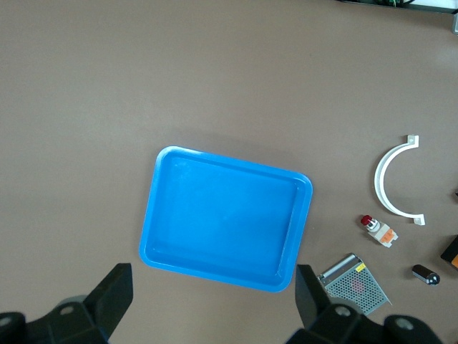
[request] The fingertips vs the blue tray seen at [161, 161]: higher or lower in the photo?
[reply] lower
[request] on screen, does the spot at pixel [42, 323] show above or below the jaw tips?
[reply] below
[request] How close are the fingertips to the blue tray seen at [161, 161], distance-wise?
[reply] around 443 mm
